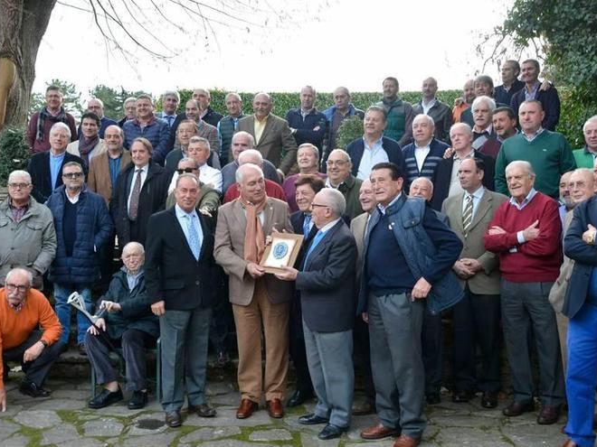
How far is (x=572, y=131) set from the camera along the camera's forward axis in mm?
8738

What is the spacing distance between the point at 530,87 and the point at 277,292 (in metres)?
4.57

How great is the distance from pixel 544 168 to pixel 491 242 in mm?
1206

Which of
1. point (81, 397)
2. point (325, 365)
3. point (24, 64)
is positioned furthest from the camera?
point (24, 64)

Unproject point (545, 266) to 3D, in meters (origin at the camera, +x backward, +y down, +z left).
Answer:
(-5.52, 0.35, -1.99)

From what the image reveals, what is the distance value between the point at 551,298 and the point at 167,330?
307 centimetres

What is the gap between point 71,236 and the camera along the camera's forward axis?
7018 mm

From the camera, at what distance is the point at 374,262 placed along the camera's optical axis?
521 cm

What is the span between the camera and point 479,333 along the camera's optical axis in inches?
236

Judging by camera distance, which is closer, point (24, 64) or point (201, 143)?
point (201, 143)

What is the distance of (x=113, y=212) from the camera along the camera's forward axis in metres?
7.30

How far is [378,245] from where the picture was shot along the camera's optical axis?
520 centimetres

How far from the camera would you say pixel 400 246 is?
510 cm

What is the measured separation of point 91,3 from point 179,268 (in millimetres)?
7121

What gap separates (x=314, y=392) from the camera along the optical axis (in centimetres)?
625

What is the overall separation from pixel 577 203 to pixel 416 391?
192cm

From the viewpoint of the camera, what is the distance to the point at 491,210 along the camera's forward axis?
19.5ft

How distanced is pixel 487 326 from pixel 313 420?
1696 mm

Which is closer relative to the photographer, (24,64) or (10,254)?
(10,254)

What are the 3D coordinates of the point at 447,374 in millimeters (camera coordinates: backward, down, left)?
(-6598, 1449, -1427)

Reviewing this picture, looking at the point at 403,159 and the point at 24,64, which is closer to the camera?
the point at 403,159

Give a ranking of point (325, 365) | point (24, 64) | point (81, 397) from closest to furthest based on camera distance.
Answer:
1. point (325, 365)
2. point (81, 397)
3. point (24, 64)

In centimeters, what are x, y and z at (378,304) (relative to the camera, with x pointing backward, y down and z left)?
(-521, 62, -61)
